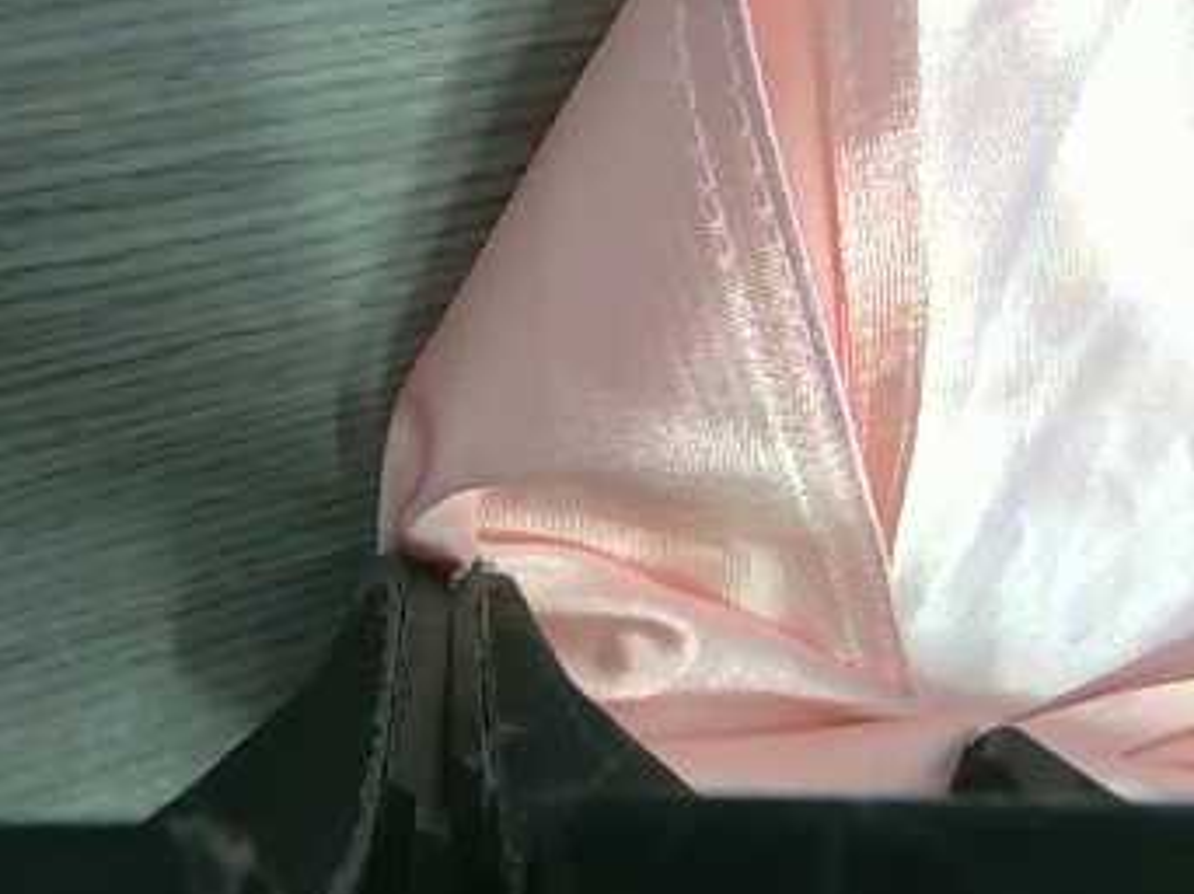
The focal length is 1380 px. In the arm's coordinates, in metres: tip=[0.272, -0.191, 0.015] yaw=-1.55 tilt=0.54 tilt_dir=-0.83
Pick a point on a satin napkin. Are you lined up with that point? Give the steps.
Satin napkin: at (1024, 291)
Where the gripper would land: (428, 570)
Error right in the image ≈ 0.081 m
Error up in the image ≈ 0.019 m
Image right, in the arm's axes = (cos(yaw), sin(yaw)) = (cos(-1.55), sin(-1.55)) = (0.021, -1.000)
Image up, in the arm's axes = (-sin(yaw), cos(yaw)) = (1.000, 0.021)
Move = error right × image right + error up × image up = 0.081 × (0.021, -1.000) + 0.019 × (1.000, 0.021) = (0.021, -0.081) m
Target = tip + move = (0.272, -0.191) + (0.021, -0.081) = (0.293, -0.272) m
Length of the move = √(0.021² + (-0.081)²) = 0.084 m
Lined up (within 0.02 m)? 0.084 ≥ 0.02, so no
